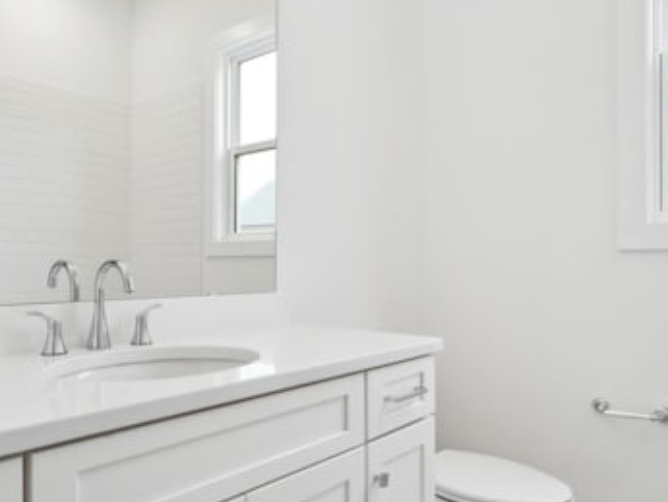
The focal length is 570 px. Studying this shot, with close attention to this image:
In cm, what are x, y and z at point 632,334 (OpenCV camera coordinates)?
(95, 27, 190)

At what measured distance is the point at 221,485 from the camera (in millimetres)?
833

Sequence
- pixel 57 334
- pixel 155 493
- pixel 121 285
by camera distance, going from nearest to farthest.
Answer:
pixel 155 493, pixel 57 334, pixel 121 285

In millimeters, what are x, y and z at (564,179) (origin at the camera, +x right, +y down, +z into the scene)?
(789, -245, 2041)

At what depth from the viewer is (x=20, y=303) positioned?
1116mm

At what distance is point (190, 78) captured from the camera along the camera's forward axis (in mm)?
1487

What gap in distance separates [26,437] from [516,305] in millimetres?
1837

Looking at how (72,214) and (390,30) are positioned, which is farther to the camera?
(390,30)

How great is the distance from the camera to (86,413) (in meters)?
0.65

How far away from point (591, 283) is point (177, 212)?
1395 millimetres

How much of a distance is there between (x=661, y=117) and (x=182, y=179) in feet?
5.03

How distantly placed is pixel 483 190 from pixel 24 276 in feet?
5.40

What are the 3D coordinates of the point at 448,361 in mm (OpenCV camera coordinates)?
(445, 442, 2278)

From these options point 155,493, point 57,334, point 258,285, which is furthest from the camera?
point 258,285

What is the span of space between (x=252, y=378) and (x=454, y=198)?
1586mm

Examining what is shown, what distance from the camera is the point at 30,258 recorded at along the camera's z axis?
3.76ft

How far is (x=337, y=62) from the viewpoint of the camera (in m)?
1.96

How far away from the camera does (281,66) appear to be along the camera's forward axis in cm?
174

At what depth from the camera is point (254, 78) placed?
165cm

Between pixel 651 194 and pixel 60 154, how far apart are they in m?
1.74

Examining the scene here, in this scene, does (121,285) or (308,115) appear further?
(308,115)

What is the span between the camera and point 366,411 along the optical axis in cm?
115
